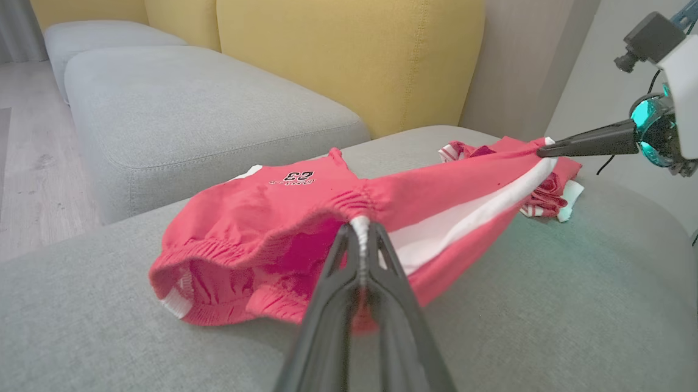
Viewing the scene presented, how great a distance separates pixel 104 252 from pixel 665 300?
0.54 meters

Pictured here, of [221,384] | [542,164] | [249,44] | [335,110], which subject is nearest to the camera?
[221,384]

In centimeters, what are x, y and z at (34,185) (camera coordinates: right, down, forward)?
(-101.9, -3.3, 95.7)

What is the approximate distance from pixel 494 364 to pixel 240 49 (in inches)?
55.21

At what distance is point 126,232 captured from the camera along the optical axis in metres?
0.29

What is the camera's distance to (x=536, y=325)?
22.4 centimetres

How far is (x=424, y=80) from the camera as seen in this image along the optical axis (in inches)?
28.44

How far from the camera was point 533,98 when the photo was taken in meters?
0.79

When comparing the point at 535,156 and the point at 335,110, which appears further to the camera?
the point at 335,110

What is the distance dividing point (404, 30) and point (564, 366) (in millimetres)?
691

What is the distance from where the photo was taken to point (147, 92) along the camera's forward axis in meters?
0.69

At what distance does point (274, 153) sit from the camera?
1.982 feet

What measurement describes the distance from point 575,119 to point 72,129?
78.80 inches

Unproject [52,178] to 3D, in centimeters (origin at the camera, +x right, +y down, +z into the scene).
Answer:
(-99.6, -6.1, 100.0)

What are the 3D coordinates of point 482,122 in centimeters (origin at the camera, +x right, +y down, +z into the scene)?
(41.3, -22.7, 91.1)

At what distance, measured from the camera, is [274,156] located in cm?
60.4

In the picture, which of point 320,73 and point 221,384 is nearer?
point 221,384

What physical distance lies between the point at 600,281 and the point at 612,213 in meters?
0.18

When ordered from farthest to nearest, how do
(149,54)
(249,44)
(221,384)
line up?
(249,44) → (149,54) → (221,384)

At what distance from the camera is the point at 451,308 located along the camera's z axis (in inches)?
8.92

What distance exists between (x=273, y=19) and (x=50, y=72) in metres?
2.13

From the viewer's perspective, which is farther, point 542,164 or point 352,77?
point 352,77

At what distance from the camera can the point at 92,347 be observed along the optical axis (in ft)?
0.60
